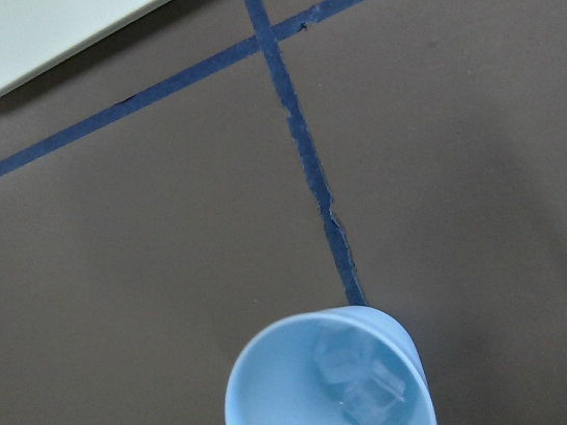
Tell me which of the spot at pixel (x=538, y=31) and the spot at pixel (x=27, y=208) is more distant from the lens. the spot at pixel (x=27, y=208)
Based on this photo, what's the distance between the spot at pixel (x=538, y=31) and the spot at pixel (x=335, y=90)? ~9.9 cm
i need the depth for the spot at pixel (x=150, y=97) ~28.9 cm
